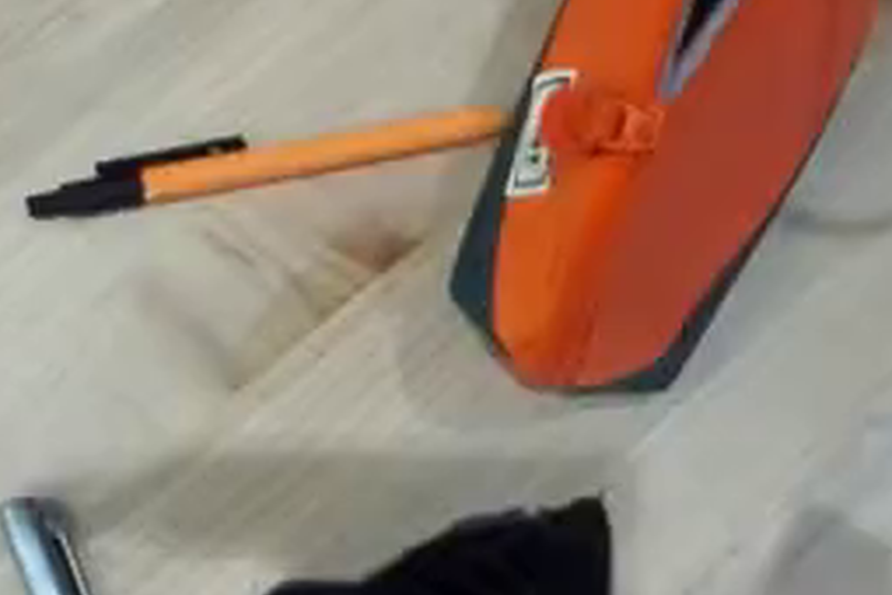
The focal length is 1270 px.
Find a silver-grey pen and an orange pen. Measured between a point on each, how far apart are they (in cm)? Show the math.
Silver-grey pen: at (40, 533), depth ~ 36.1 cm
Orange pen: at (218, 166), depth ~ 38.0 cm
Offset in the image plane ~ 11.7 cm
Depth offset = 38.0 - 36.1 = 1.9 cm
Distance = sqrt(offset in the image plane**2 + depth offset**2) = sqrt(11.7**2 + 1.9**2) = 11.9 cm
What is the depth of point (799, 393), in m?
0.420
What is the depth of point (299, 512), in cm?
38.3
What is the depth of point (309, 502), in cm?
38.4
